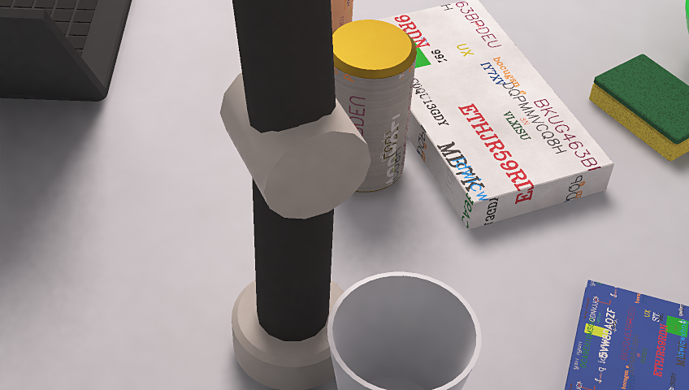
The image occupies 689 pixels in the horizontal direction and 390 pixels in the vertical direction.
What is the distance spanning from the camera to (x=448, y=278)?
0.742 metres

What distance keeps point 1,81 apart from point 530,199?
0.425m

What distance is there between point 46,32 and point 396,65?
0.780 ft

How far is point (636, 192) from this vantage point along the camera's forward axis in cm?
81.1

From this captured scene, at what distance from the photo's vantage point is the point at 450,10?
91.9 cm

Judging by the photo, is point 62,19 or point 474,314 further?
point 62,19

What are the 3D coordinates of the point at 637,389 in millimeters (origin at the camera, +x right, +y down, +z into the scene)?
(192, 127, 671)

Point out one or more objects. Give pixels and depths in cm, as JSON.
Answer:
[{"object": "can", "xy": [376, 92], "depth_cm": 72.1}]

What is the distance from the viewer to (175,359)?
0.684 metres

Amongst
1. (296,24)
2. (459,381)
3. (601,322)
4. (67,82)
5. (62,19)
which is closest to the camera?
(296,24)

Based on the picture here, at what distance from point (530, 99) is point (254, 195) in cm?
33.7

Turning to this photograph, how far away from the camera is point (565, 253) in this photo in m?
0.763

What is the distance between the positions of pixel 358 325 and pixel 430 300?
0.154 ft

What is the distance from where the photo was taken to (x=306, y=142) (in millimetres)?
516

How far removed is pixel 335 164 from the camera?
53.7 cm

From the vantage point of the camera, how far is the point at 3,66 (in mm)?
768

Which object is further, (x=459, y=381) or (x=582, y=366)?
(x=582, y=366)

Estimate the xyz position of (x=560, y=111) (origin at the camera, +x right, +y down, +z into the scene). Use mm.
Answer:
(174, -67, 828)
